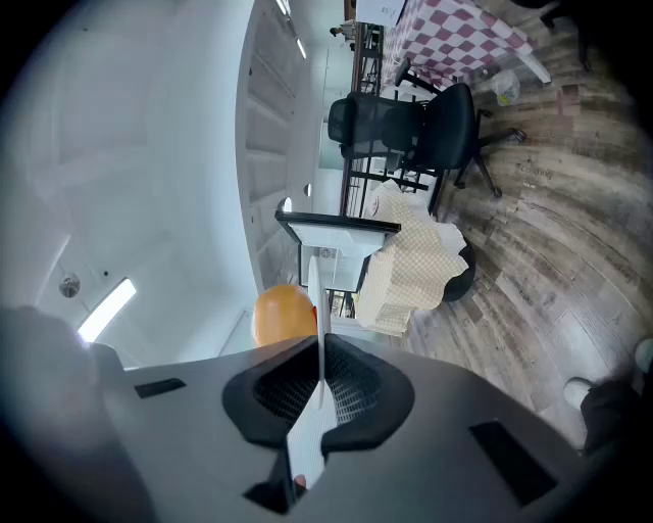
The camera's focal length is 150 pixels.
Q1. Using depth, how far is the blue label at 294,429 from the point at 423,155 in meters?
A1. I'd need a view that shows the blue label, and this one doesn't.

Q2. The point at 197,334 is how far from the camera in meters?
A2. roughly 1.87 m

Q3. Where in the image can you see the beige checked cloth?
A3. 417,269

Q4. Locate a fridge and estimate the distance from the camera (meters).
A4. This image doesn't seem to have a fridge in it.

